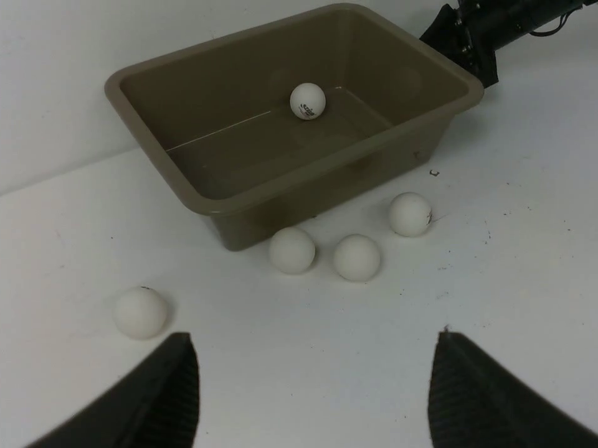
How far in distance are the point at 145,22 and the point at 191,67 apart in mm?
58

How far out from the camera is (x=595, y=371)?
1.418 ft

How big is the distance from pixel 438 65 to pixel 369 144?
15.1cm

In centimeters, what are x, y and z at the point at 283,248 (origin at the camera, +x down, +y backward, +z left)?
(2.1, -47.2, 1.3)

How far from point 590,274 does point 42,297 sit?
47.9 cm

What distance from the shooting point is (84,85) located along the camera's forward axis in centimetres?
53.5

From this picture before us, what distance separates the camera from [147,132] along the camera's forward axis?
1.557 ft

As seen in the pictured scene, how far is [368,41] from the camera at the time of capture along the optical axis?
0.629 meters

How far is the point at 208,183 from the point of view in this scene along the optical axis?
1.857 ft

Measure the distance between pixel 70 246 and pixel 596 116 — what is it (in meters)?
0.610

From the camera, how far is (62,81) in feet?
1.706

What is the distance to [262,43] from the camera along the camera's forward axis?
23.25 inches

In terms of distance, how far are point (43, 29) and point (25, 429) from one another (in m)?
0.322

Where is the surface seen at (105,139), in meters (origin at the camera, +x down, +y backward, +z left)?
(-0.087, -0.585, 0.200)

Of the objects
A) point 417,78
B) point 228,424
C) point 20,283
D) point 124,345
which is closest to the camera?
point 228,424

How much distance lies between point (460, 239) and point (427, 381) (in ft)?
0.538

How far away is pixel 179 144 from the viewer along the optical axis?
0.605m

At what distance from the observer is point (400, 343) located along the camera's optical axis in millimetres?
449

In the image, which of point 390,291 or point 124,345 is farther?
point 390,291

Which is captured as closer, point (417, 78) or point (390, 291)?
point (390, 291)

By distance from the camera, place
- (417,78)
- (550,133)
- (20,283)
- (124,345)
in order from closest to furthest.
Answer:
(124,345)
(20,283)
(417,78)
(550,133)

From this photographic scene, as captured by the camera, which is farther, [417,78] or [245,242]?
[417,78]

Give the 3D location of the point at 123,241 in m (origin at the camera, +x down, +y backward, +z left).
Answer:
(0.017, -0.523, 0.162)
